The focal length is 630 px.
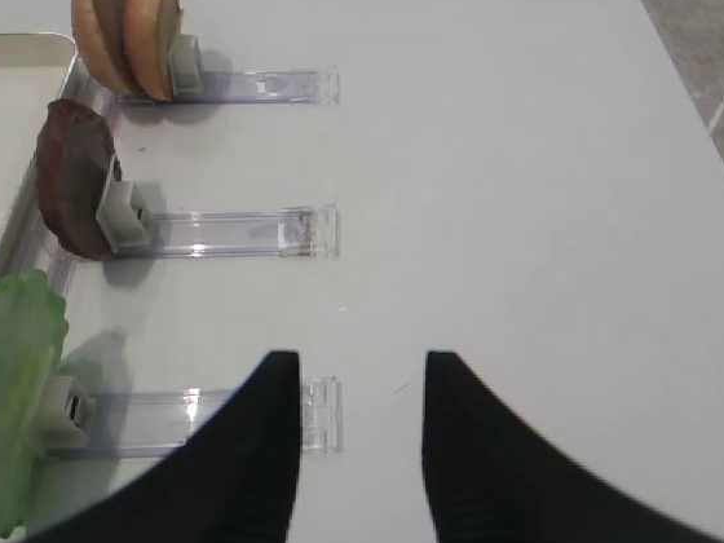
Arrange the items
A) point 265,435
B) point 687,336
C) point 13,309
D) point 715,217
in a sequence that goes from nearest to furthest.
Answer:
point 265,435, point 13,309, point 687,336, point 715,217

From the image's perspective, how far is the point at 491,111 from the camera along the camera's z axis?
47.7cm

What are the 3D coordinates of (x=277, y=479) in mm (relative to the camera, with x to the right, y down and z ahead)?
(-13, 32, 97)

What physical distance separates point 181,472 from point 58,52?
51.9cm

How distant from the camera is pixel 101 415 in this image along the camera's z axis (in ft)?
1.091

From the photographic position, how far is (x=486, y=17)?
1.809 feet

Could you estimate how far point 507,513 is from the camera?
6.7 cm

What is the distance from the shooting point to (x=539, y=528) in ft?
0.208

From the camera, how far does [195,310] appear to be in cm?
37.1

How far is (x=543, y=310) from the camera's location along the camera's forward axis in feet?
1.222

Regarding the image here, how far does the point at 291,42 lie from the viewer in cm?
53.0

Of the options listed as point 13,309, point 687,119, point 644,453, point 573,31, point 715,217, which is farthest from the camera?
point 573,31

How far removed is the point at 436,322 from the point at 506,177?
13.0 centimetres

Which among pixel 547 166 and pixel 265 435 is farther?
pixel 547 166

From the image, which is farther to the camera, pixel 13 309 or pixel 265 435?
pixel 13 309

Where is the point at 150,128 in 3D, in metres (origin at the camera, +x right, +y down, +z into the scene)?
(-0.155, -0.105, 0.465)

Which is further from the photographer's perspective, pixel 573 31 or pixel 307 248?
pixel 573 31

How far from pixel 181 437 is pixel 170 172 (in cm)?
19.5

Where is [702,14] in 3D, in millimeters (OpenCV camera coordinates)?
(889, -670, 1649)

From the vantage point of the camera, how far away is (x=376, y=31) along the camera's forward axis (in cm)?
54.0

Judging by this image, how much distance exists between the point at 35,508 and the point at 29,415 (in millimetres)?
51

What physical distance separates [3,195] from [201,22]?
227mm

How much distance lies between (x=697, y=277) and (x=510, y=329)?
0.404 feet
